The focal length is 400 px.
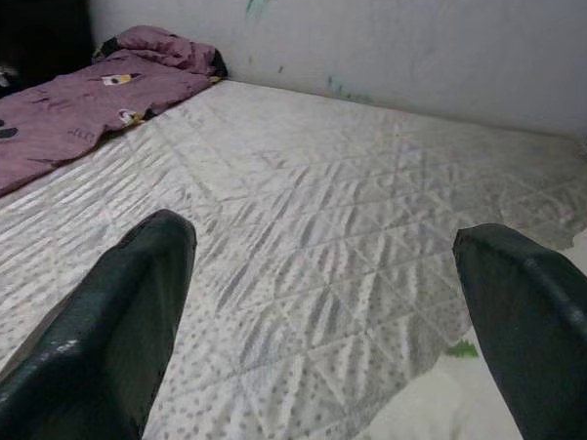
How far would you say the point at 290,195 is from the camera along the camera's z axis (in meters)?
0.865

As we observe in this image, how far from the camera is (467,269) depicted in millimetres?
98

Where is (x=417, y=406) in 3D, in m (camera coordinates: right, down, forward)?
(0.122, 0.184, 0.391)

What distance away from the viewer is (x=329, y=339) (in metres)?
0.564

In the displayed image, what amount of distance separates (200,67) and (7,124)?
627 millimetres

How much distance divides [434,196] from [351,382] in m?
0.543

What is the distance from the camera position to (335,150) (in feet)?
3.508

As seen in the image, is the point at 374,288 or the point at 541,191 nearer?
the point at 374,288

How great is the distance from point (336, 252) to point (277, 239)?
0.362ft

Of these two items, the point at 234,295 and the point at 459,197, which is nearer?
the point at 234,295

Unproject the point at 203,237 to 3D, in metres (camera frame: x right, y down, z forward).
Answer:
(-0.164, 0.032, 0.727)

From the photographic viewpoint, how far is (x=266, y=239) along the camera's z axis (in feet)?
2.411

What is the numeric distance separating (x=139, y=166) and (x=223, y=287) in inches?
17.68

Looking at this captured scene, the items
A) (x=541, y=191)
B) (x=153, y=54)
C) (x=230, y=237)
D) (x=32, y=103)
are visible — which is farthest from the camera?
(x=153, y=54)

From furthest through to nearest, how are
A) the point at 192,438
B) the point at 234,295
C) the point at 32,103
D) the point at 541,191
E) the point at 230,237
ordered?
the point at 32,103 → the point at 541,191 → the point at 230,237 → the point at 234,295 → the point at 192,438

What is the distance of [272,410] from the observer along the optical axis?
47.4cm

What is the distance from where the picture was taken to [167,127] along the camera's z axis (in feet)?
3.651

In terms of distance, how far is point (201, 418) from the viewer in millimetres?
460

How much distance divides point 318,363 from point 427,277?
0.886 feet

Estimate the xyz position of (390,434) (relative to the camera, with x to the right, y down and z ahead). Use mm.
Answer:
(96, 214, 395)

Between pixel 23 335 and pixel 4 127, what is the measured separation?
730mm

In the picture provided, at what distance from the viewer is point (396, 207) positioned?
865mm

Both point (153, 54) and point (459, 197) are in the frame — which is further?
point (153, 54)
